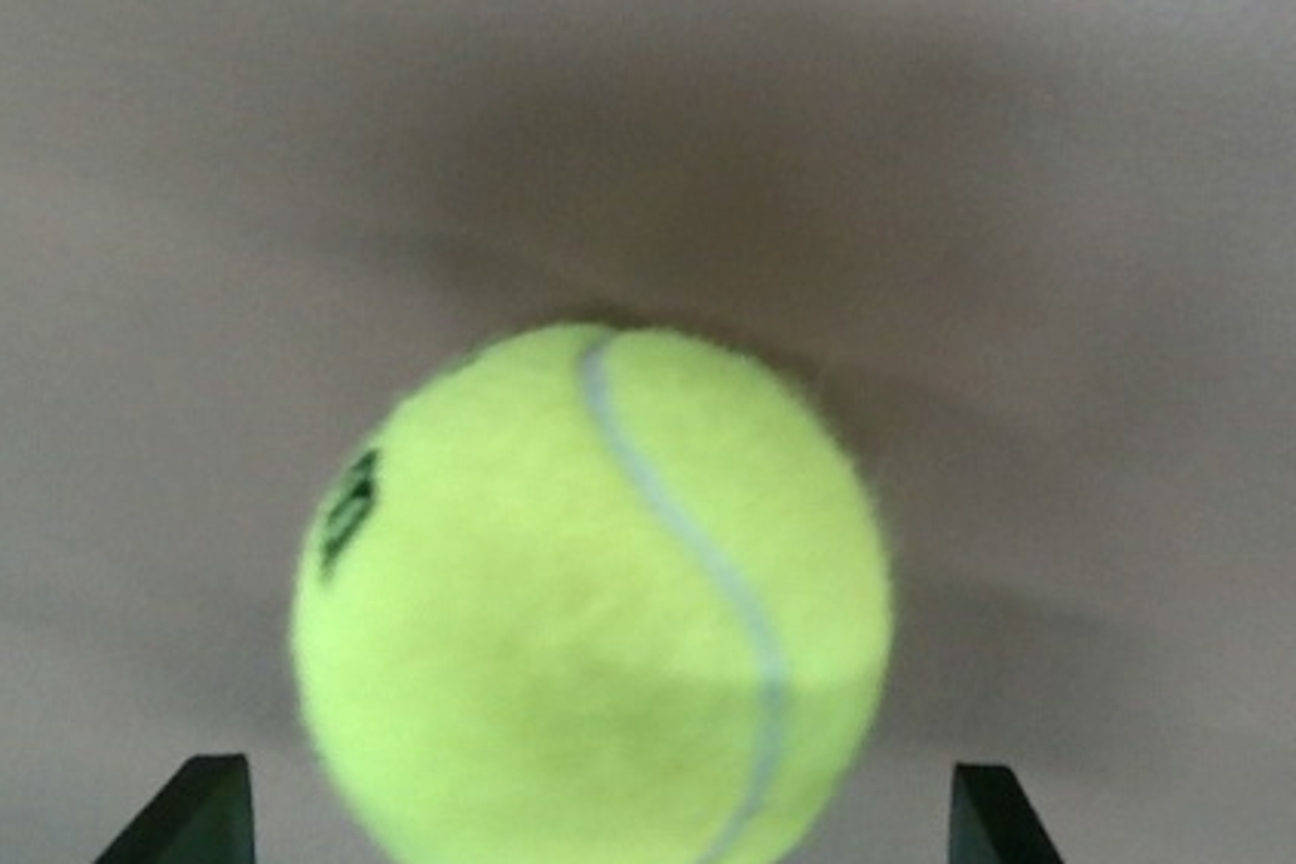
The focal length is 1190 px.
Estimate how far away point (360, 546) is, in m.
0.124
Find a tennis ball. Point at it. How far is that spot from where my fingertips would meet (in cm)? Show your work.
Where the fingertips would meet: pixel (612, 791), depth: about 16.4 cm
Tennis ball: pixel (592, 632), depth: about 11.7 cm
Forward = object depth - fingertip depth = 11.7 - 16.4 = -4.7 cm
Right of the fingertips: about 0.1 cm
Down from the fingertips: about -3.3 cm
Straight-line distance = sqrt(forward^2 + right^2 + down^2) = sqrt((-4.7)^2 + 0.1^2 + (-3.3)^2) = 5.7 cm
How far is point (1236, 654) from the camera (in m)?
0.163
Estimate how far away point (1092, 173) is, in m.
0.141
